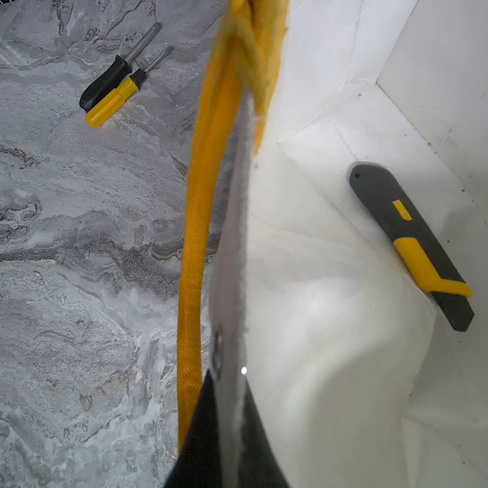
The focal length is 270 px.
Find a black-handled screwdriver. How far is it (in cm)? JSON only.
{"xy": [118, 70], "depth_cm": 33.8}
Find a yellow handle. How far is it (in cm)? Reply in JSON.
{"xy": [118, 95], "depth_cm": 33.4}
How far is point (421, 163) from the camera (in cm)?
26.8
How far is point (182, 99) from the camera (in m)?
0.34
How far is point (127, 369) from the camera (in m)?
0.28
